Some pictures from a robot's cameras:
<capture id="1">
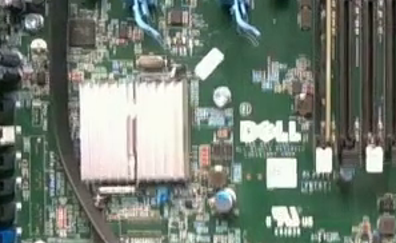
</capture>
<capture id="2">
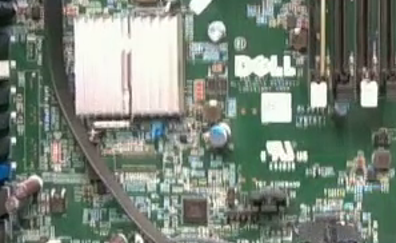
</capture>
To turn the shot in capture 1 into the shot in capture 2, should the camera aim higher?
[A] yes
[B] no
B
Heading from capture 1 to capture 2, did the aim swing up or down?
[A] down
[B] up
A
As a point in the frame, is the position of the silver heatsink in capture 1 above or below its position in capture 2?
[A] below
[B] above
A
